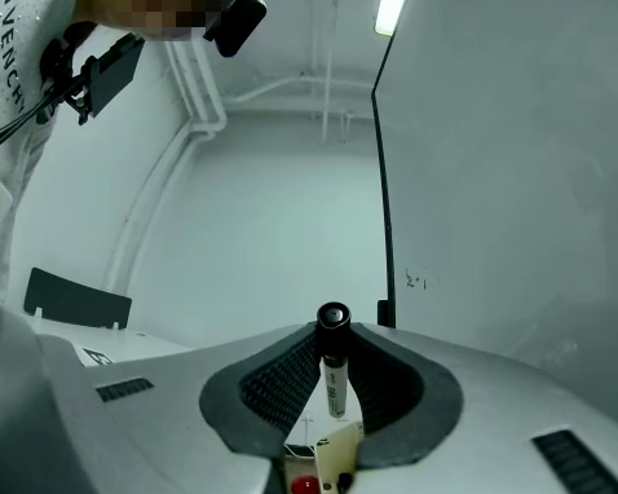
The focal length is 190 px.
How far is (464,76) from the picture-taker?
12.2 centimetres

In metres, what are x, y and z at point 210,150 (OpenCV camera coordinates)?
(-1.197, -1.104, 2.050)

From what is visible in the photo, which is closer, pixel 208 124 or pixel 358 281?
pixel 358 281

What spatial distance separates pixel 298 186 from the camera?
1.83 meters

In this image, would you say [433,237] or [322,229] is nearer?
[433,237]

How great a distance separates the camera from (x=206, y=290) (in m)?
1.60

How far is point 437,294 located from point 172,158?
2.44 metres

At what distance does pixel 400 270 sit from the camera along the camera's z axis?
10.29 inches

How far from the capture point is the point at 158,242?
1.74 metres

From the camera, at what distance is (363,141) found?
6.444ft

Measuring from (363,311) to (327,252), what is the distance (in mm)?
554

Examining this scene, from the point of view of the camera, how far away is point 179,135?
5.469 ft

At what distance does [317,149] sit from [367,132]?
671 mm

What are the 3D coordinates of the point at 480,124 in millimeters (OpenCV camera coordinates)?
(153, -107, 117)

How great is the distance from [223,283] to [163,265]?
66.6cm

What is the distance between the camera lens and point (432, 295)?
184mm

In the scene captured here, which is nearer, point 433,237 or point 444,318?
point 444,318
